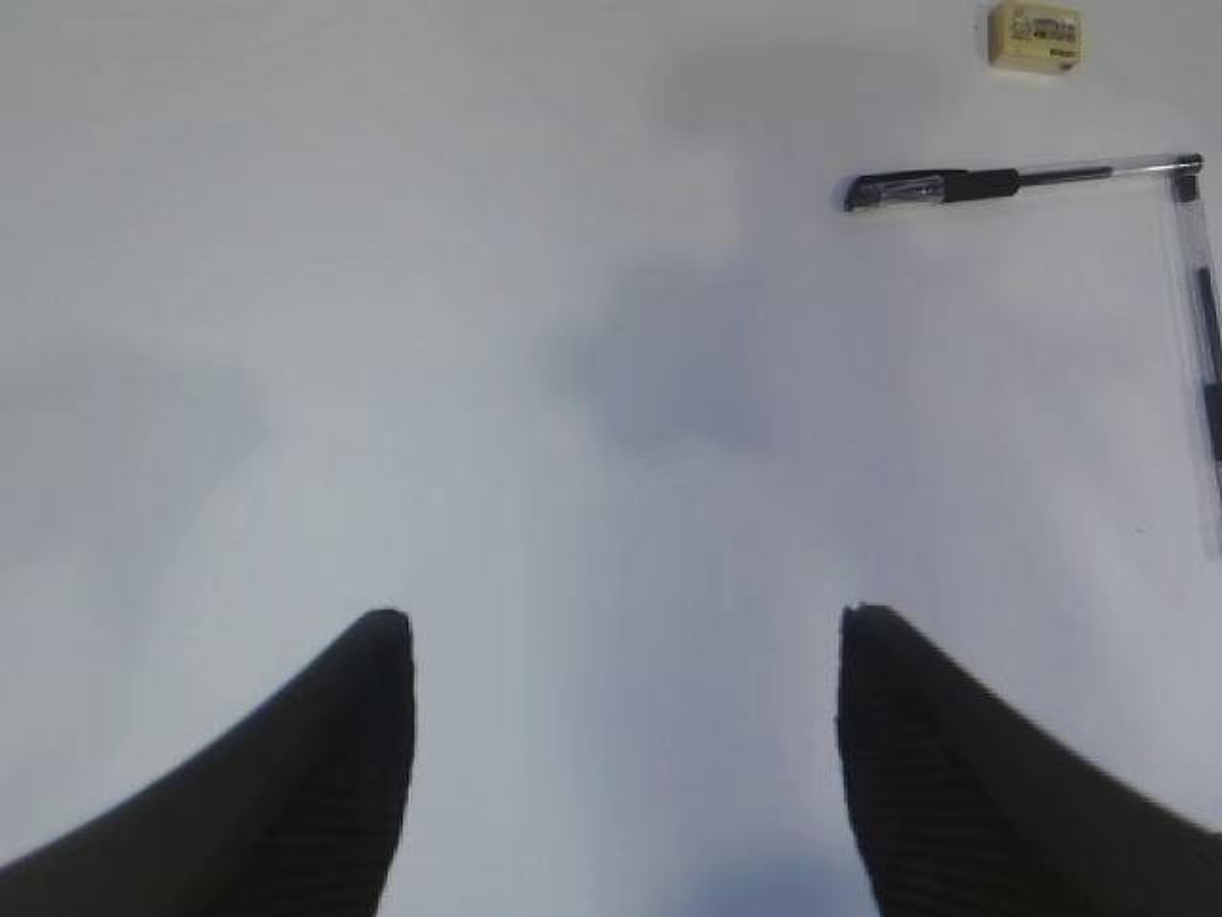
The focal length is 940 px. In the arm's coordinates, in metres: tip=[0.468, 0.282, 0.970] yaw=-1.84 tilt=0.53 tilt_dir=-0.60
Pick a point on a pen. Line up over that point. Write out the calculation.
Pen: at (927, 186)
Spot straight below the gripper: (510, 600)
Gap right in the picture ≈ 0.151 m
Gap up in the picture ≈ 0.152 m
Picture right, in the arm's axes = (cos(yaw), sin(yaw)) = (cos(-1.84), sin(-1.84)) = (-0.266, -0.964)
Picture up, in the arm's axes = (-sin(yaw), cos(yaw)) = (0.964, -0.266)
Move = gap right × picture right + gap up × picture up = 0.151 × (-0.266, -0.964) + 0.152 × (0.964, -0.266) = (0.106, -0.186) m
New position = tip + move = (0.468, 0.282) + (0.106, -0.186) = (0.574, 0.096) m
Distance to move = √(0.106² + (-0.186)²) = 0.214 m
Lined up before the move (within 0.02 m)? 0.214 ≥ 0.02, so no
